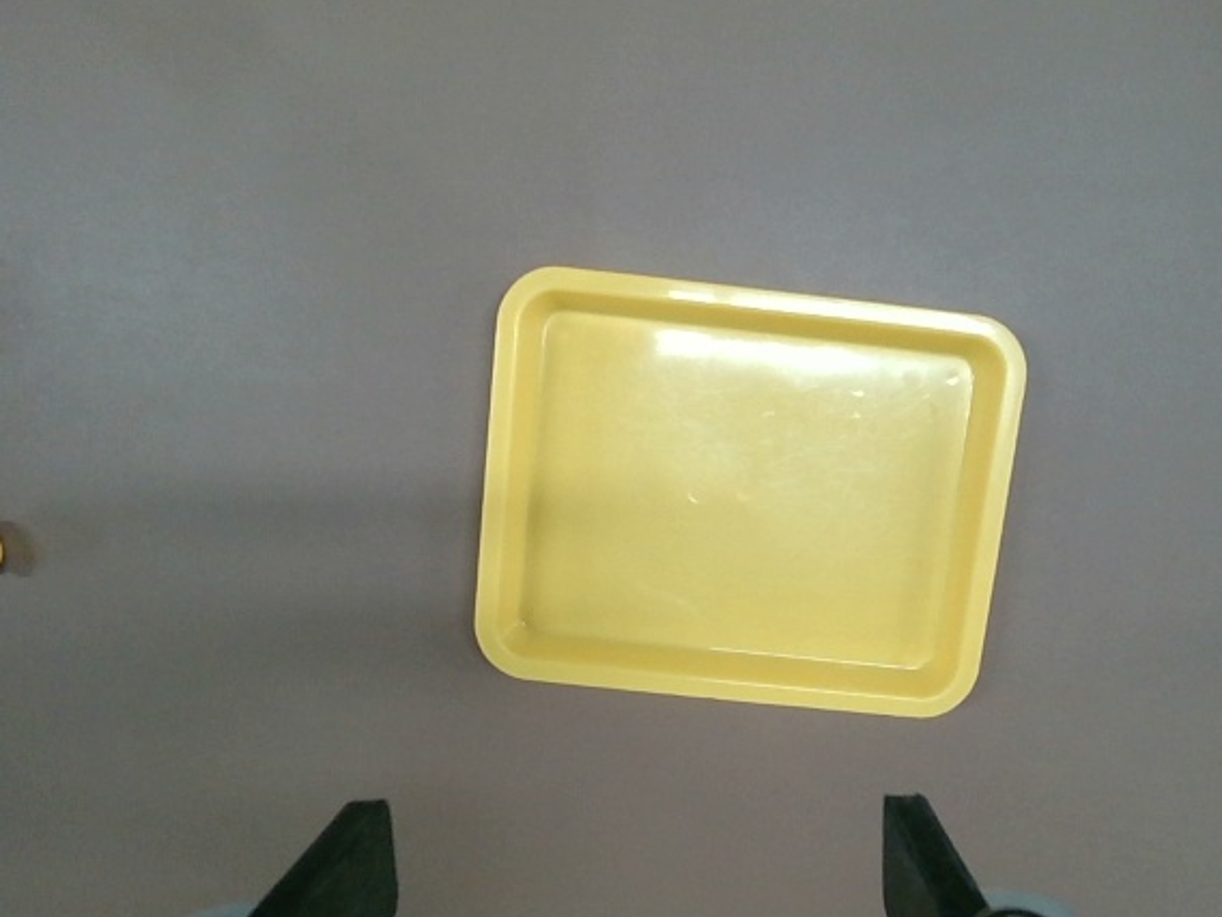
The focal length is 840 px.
Q: The yellow tray at pixel <743, 500> less wide than 50cm? (Y/N)
A: Y
